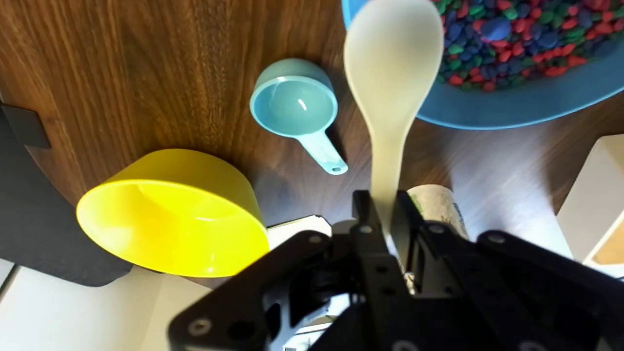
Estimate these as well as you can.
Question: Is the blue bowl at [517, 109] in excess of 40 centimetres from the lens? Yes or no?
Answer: No

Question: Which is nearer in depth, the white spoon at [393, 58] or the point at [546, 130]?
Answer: The white spoon at [393, 58]

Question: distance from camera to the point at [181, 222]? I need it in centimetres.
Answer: Roughly 42.4 centimetres

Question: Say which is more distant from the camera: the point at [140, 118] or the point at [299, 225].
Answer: The point at [299, 225]

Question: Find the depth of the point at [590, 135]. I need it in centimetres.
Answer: Roughly 30.9 centimetres

